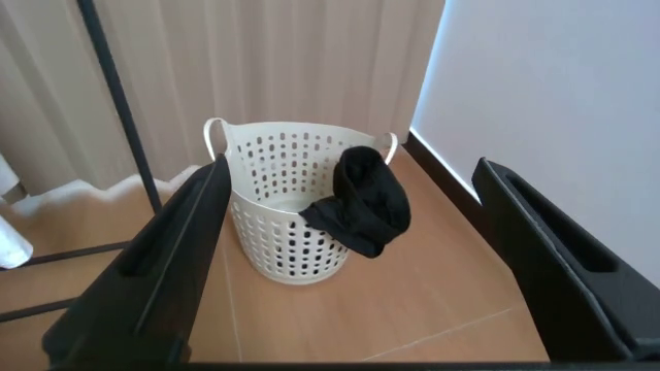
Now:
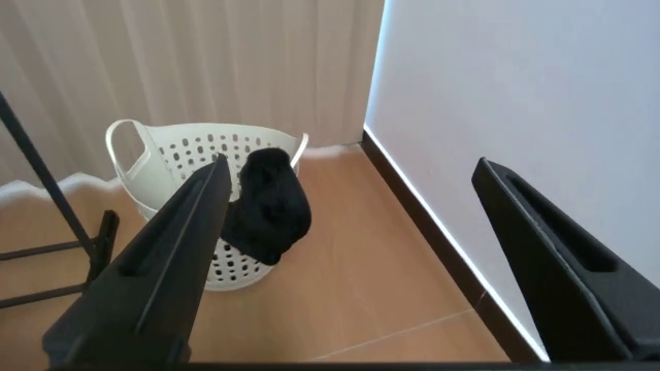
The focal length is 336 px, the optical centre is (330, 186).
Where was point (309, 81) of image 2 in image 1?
[365, 84]
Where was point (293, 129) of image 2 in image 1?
hidden
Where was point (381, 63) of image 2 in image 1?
[433, 66]
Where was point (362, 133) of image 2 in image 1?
[408, 135]
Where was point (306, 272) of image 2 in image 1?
[374, 267]
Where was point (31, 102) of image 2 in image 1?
[106, 101]
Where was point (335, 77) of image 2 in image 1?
[389, 80]
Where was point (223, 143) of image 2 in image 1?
[293, 142]
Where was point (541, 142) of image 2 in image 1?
[626, 142]
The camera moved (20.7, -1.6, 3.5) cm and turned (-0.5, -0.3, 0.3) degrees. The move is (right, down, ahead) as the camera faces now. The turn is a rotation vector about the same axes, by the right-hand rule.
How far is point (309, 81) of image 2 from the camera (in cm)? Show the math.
Match in image 1: (365, 84)
Lens distortion: small
Without the rotation = (365, 84) rotated by (0.5, 0.3, -0.3) degrees = (366, 81)
Shift in x = 366 - 309 = 57 px
Pixels from centre = 366 - 330 = 36 px
Depth = (focal length · move right - pixels from centre · move ahead) / shift = (336 · 20.7 - 36 · 3.5) / 57 = (6955.2 - 126) / 57 = 6829.2 / 57 = 119.8 cm
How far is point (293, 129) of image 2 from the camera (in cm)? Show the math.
Match in image 1: hidden, so can't triangulate
Depth by eye ≈ 132.6 cm
